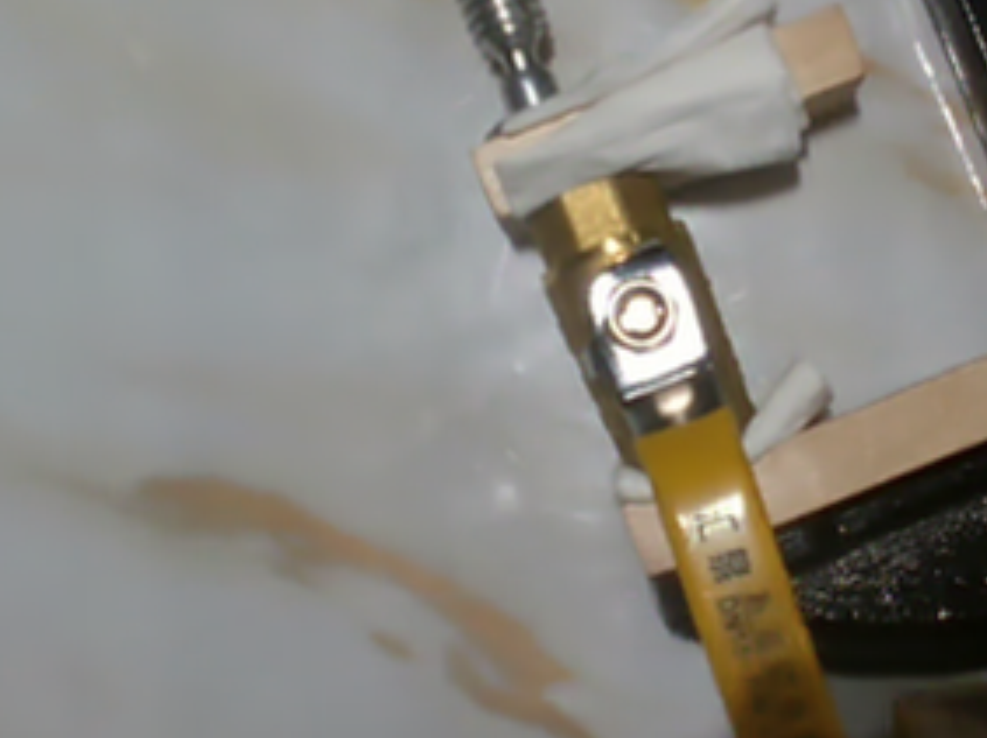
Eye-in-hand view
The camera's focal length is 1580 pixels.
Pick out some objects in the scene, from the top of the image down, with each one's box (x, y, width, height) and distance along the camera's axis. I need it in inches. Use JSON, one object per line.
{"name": "wooden strip", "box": [472, 7, 396, 213], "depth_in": 11.7}
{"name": "white cloth", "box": [616, 360, 217, 144], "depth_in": 11.4}

